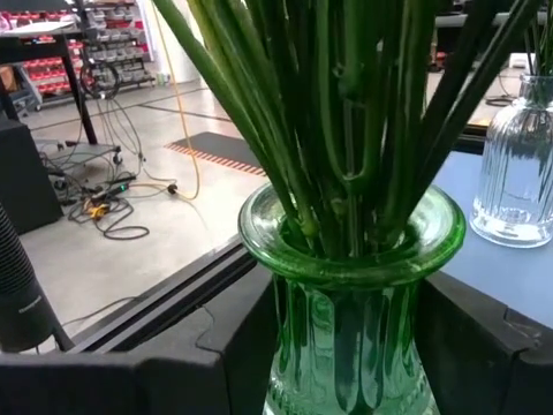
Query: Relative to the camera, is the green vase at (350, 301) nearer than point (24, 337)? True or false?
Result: true
